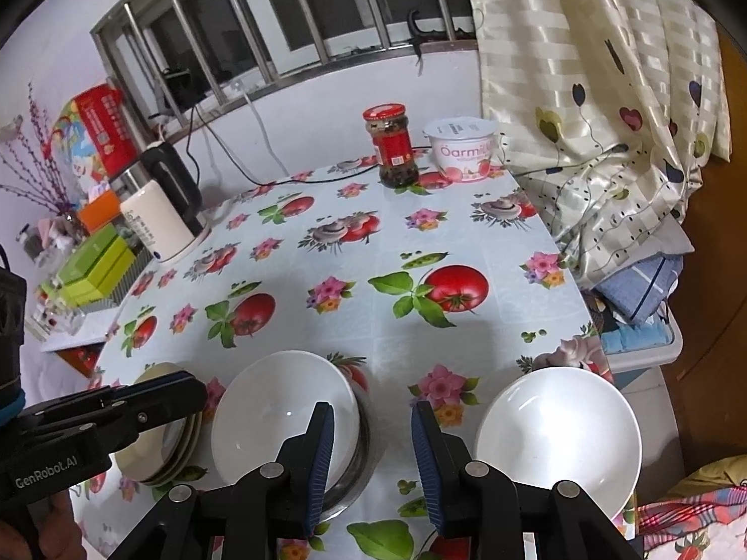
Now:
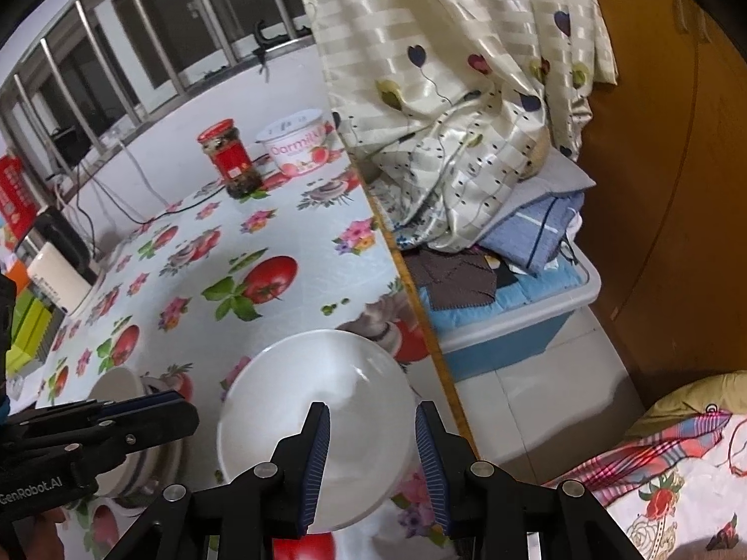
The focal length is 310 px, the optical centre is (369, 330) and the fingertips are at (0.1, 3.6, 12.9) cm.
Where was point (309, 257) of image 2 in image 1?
[498, 276]
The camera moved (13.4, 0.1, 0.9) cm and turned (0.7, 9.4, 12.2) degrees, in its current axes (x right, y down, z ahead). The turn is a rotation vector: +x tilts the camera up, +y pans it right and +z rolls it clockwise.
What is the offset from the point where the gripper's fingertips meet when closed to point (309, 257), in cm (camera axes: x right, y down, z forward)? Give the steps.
Same point in image 1: (498, 276)
Lens distortion: too large to triangulate
Estimated depth ≈ 31.2 cm
Right of the camera ≈ -6.2 cm
Down from the camera ≈ -7.7 cm
From the fingertips = (right, down, depth) - fingertips = (-6.2, -7.7, 31.2) - (0.1, 3.6, 12.9) = (-6.3, -11.3, 18.3) cm
Between the fingers? no
